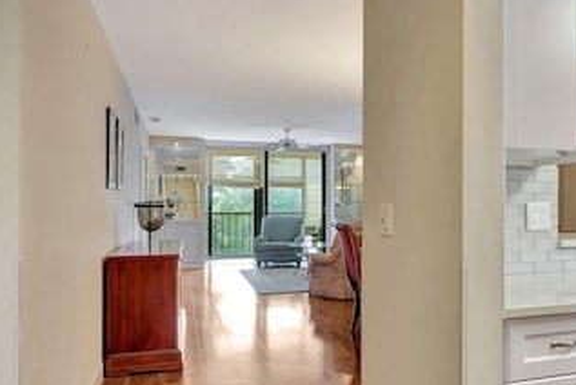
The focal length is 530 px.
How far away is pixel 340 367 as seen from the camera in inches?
151

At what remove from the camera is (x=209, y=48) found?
4179 millimetres

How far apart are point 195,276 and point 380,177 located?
23.6ft

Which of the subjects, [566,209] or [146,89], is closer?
[566,209]

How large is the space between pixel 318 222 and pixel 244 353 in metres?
7.06

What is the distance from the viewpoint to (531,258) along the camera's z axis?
207 cm

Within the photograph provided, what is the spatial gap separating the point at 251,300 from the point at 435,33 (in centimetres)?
543

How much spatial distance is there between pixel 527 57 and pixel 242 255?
981 cm

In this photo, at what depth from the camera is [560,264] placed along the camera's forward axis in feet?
6.86

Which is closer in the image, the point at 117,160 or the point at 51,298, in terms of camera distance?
the point at 51,298

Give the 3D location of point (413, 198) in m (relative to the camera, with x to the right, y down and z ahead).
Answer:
(0.42, 0.02, 1.74)

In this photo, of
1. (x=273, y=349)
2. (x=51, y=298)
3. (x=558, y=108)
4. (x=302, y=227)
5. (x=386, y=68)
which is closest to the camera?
(x=558, y=108)

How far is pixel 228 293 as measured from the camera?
7198 mm

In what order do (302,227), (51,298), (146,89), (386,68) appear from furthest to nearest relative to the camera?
(302,227) > (146,89) > (51,298) > (386,68)

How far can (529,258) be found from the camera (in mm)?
2069

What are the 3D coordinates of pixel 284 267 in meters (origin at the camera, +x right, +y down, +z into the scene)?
(0.00, 1.34, 9.69)

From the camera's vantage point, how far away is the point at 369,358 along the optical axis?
7.01ft

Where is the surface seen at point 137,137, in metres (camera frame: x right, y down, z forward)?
(-1.78, -0.68, 7.13)

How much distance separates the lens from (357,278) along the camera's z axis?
4623 millimetres

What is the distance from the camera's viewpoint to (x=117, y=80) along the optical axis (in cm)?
474

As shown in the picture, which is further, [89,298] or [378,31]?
[89,298]

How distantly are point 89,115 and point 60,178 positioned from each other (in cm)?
87

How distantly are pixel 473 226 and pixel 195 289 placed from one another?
6.56 metres
